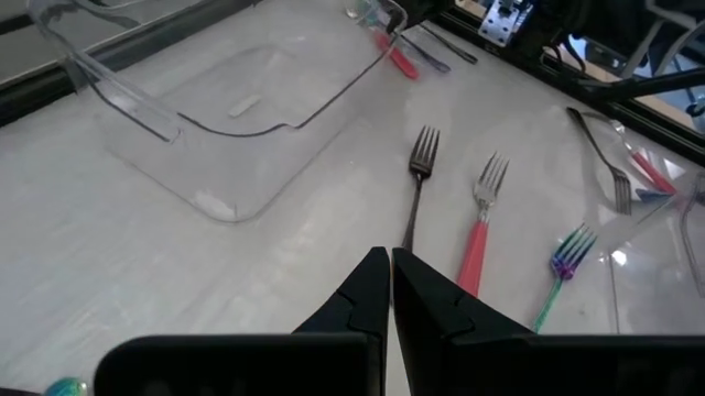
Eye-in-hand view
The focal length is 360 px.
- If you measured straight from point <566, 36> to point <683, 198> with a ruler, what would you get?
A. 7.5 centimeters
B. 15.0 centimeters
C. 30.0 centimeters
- C. 30.0 centimeters
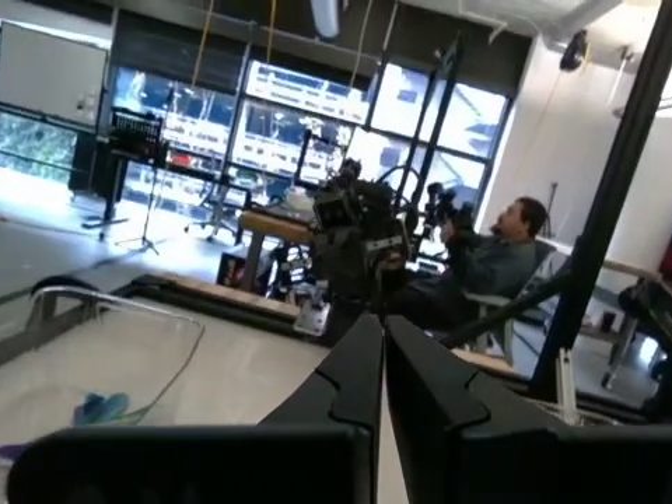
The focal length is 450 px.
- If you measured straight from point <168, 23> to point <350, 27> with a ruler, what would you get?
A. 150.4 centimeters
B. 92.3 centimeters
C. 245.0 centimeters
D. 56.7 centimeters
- A. 150.4 centimeters
